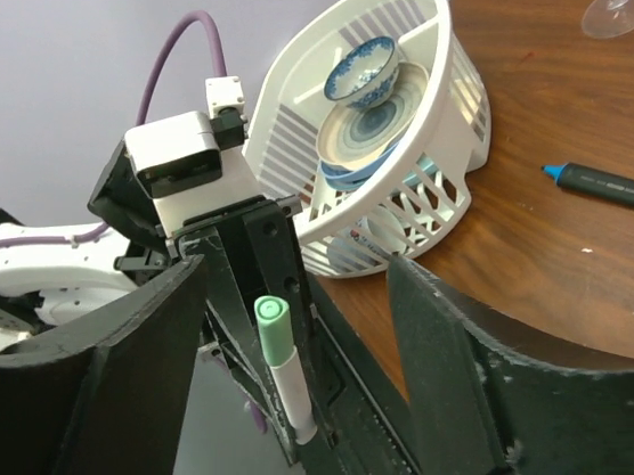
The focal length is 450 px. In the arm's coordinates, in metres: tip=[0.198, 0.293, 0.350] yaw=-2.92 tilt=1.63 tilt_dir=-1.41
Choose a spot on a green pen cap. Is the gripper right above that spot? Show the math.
Green pen cap: at (271, 309)
Going straight down, the gripper lands at: (624, 466)
Gap right in the picture ≈ -0.017 m
Gap up in the picture ≈ -0.008 m, ignoring height (the point only appears above the landing spot because of the viewpoint)
Picture right, in the arm's axes = (cos(yaw), sin(yaw)) = (cos(-2.92), sin(-2.92)) = (-0.976, -0.220)
Picture up, in the arm's axes = (-sin(yaw), cos(yaw)) = (0.220, -0.976)
Move = gap right · picture right + gap up · picture up = -0.017 · (-0.976, -0.220) + (-0.008) · (0.220, -0.976) = (0.015, 0.012) m
New position = tip + move = (0.198, 0.293) + (0.015, 0.012) = (0.213, 0.305) m
Length of the move = √(0.015² + 0.012²) = 0.019 m
Lined up (within 0.02 m)? 0.019 < 0.02, so yes
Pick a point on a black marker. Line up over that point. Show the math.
Black marker: at (624, 190)
Going straight down, the gripper lands at: (624, 466)
Gap right in the picture ≈ 0.100 m
Gap up in the picture ≈ 0.197 m
Picture right, in the arm's axes = (cos(yaw), sin(yaw)) = (cos(-2.92), sin(-2.92)) = (-0.976, -0.220)
Picture up, in the arm's axes = (-sin(yaw), cos(yaw)) = (0.220, -0.976)
Move = gap right · picture right + gap up · picture up = 0.100 · (-0.976, -0.220) + 0.197 · (0.220, -0.976) = (-0.054, -0.214) m
New position = tip + move = (0.198, 0.293) + (-0.054, -0.214) = (0.144, 0.079) m
Length of the move = √((-0.054)² + (-0.214)²) = 0.221 m
Lined up before moving (within 0.02 m)? 0.221 ≥ 0.02, so no
